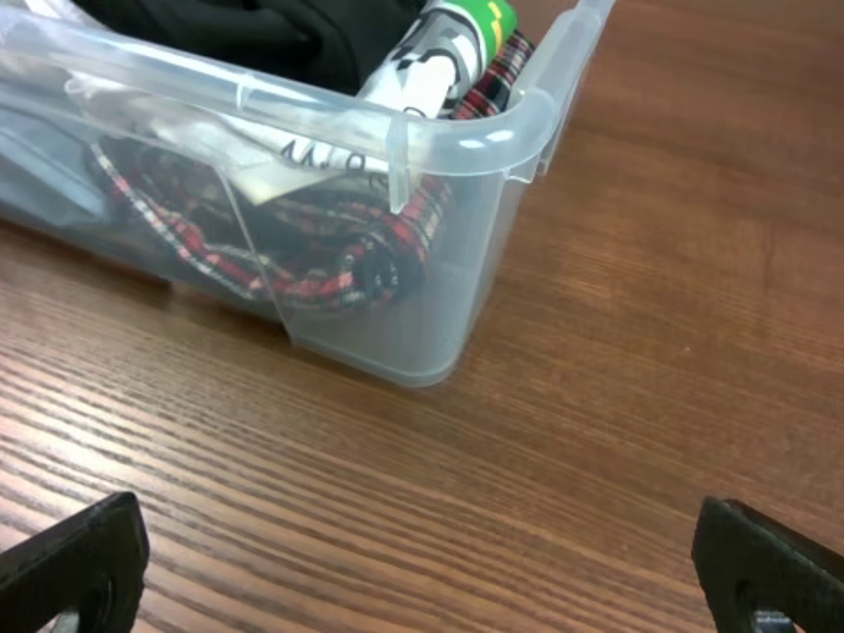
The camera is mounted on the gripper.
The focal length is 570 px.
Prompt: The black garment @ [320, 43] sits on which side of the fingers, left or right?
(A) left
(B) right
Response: (A) left

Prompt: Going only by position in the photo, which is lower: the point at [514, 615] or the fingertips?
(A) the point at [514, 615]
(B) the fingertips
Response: (A) the point at [514, 615]

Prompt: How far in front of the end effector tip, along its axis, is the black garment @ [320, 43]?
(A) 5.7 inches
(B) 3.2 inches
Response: (A) 5.7 inches

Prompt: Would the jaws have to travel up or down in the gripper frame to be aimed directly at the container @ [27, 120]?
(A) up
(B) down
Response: (A) up

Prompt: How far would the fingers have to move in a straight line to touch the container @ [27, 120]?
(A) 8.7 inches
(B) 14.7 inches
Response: (A) 8.7 inches

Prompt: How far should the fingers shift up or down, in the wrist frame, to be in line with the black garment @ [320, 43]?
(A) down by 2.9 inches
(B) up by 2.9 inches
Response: (B) up by 2.9 inches

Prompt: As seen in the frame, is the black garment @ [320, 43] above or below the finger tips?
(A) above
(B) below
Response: (A) above

